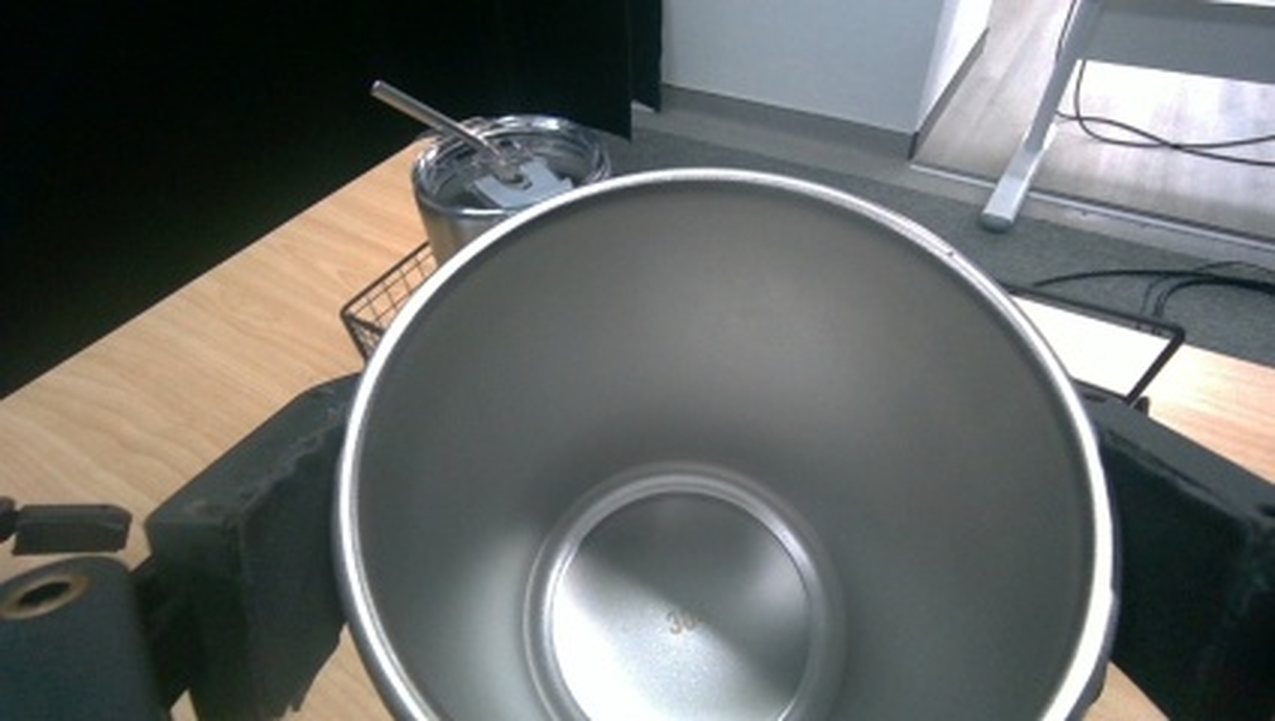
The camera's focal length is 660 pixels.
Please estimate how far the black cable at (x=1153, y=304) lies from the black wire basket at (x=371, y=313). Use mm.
1490mm.
